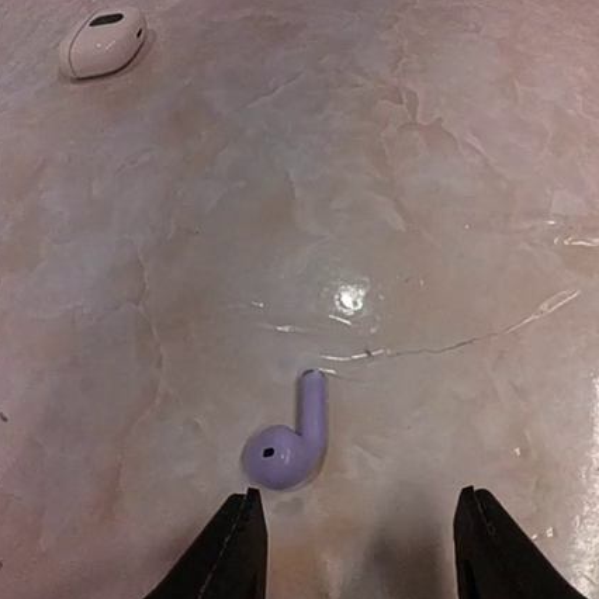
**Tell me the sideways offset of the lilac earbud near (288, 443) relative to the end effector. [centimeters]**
1.7 centimeters to the left.

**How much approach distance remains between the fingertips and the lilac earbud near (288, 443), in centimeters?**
2.2 centimeters from the fingertips.

